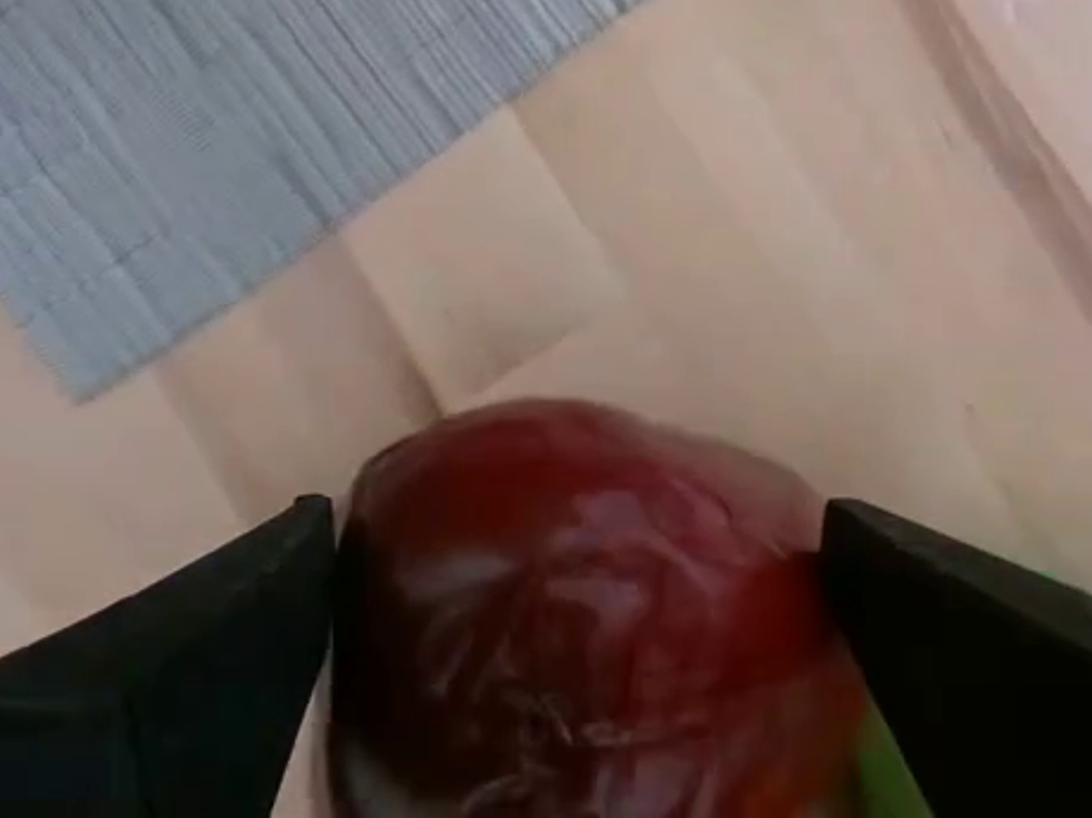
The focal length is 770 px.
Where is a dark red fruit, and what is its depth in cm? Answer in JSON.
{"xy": [581, 605], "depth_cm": 8.8}
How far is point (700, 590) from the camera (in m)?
0.092
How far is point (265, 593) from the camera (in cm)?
8.0
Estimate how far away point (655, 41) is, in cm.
15.9
